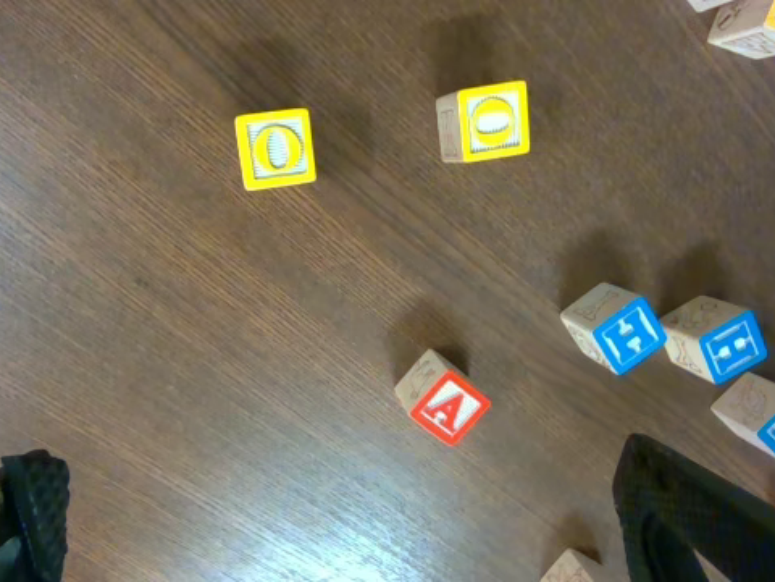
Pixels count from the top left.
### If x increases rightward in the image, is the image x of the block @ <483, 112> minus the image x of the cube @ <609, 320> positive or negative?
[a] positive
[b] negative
b

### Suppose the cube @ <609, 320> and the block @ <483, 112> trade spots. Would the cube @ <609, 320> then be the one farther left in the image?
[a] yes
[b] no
a

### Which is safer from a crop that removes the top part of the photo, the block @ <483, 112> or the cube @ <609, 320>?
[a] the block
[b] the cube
b

